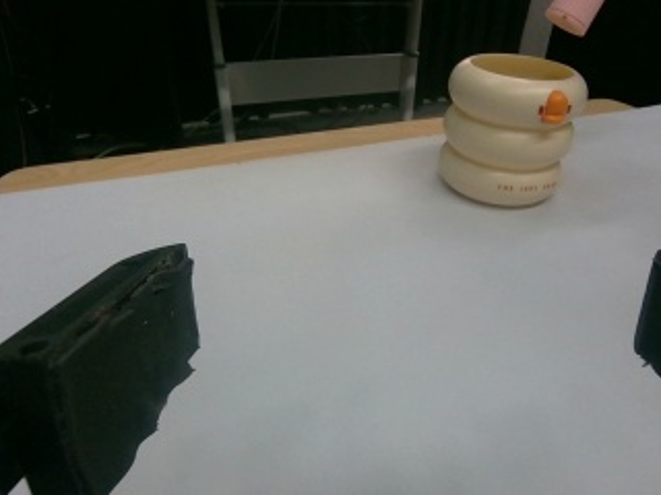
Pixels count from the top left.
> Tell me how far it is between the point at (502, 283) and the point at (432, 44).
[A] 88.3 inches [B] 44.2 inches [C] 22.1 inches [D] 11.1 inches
[A] 88.3 inches
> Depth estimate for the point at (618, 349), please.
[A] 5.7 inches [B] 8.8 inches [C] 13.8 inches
[B] 8.8 inches
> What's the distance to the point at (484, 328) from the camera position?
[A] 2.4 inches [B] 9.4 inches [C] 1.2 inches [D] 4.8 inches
[B] 9.4 inches
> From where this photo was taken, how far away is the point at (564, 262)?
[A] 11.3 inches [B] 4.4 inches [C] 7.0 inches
[A] 11.3 inches
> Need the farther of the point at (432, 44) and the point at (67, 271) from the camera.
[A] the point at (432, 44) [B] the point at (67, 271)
[A] the point at (432, 44)
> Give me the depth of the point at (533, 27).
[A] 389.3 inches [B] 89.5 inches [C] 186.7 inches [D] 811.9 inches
[B] 89.5 inches
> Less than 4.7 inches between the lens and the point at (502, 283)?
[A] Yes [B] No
[B] No
